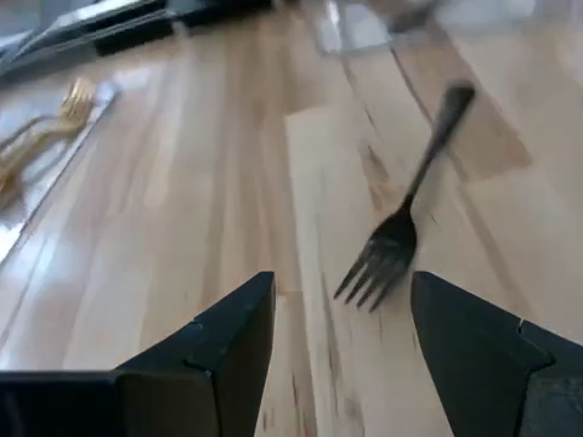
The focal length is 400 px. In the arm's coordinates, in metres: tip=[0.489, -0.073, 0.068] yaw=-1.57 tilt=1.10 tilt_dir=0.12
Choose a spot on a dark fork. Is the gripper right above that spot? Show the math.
Dark fork: at (401, 227)
Where the gripper would land: (379, 381)
Gap right in the image ≈ 0.021 m
Gap up in the image ≈ 0.075 m
Image right, in the arm's axes = (cos(yaw), sin(yaw)) = (cos(-1.57), sin(-1.57)) = (0.001, -1.000)
Image up, in the arm's axes = (-sin(yaw), cos(yaw)) = (1.000, 0.001)
Move = gap right × image right + gap up × image up = 0.021 × (0.001, -1.000) + 0.075 × (1.000, 0.001) = (0.075, -0.021) m
Target = tip + move = (0.489, -0.073) + (0.075, -0.021) = (0.564, -0.094) m
Length of the move = √(0.075² + (-0.021)²) = 0.078 m
Lined up (within 0.02 m)? 0.078 ≥ 0.02, so no
